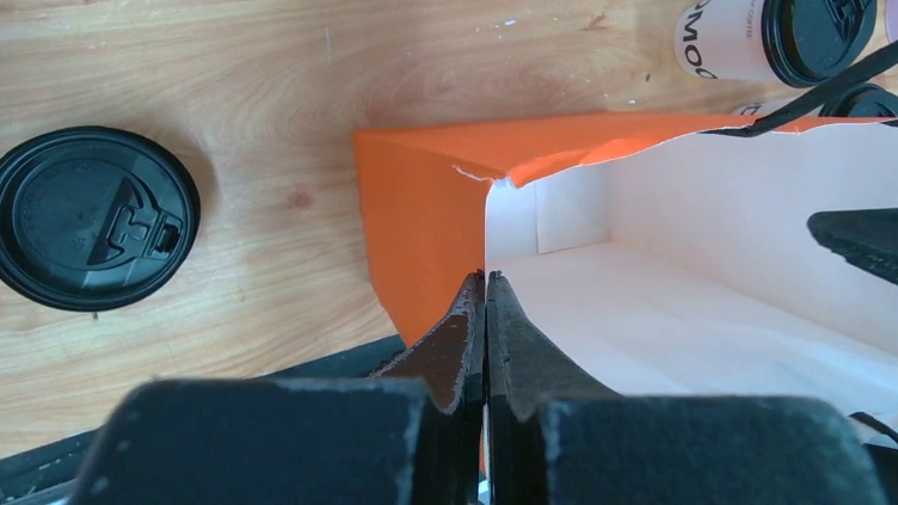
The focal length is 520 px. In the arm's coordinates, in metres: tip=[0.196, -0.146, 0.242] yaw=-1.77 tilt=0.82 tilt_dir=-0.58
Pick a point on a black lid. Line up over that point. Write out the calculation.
Black lid: pixel (86, 197)
Where the gripper would land: (460, 265)
Offset right in the image: about -0.149 m
Offset up in the image: about 0.010 m
Image right, in the arm's axes = (cos(yaw), sin(yaw)) = (cos(-1.77), sin(-1.77)) = (-0.198, -0.980)
Image up, in the arm's axes = (-sin(yaw), cos(yaw)) = (0.980, -0.198)
Move = offset right * image right + offset up * image up = -0.149 * (-0.198, -0.980) + 0.010 * (0.980, -0.198) = (0.039, 0.144) m
Goal = tip + move = (0.196, -0.146) + (0.039, 0.144) = (0.235, -0.002) m
Distance to move = sqrt(0.039^2 + 0.144^2) = 0.149 m
Already lined up (within 0.02 m)? 0.149 >= 0.02, so no
